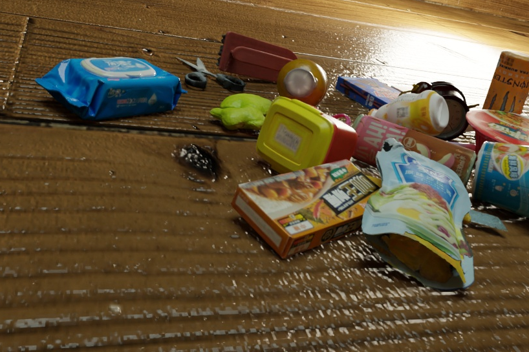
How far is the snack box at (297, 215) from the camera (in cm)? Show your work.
Opposite edges: (238, 213), (380, 178)
Physical span ≈ 13.7 cm
Apparent span = √((380 - 238)² + (213 - 178)²) = 146 px
Focal length ≈ 590 px
Depth = focal length × physical span / apparent span = 590 × 13.7 / 146 = 55.4 cm
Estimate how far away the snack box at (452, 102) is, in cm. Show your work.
Opposite edges: (418, 82), (463, 132)
Physical span ≈ 11.5 cm
Apparent span = √((463 - 418)² + (132 - 82)²) = 67 px
Depth = focal length × physical span / apparent span = 590 × 11.5 / 67 = 101.3 cm
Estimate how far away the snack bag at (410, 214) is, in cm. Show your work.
Opposite edges: (388, 138), (469, 286)
Physical span ≈ 16.2 cm
Apparent span = √((469 - 388)² + (286 - 138)²) = 169 px
Depth = focal length × physical span / apparent span = 590 × 16.2 / 169 = 56.6 cm
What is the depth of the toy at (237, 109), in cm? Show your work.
Opposite edges: (209, 111), (266, 112)
Physical span ≈ 7.4 cm
Apparent span = √((266 - 209)² + (112 - 111)²) = 57 px
Depth = focal length × physical span / apparent span = 590 × 7.4 / 57 = 76.6 cm
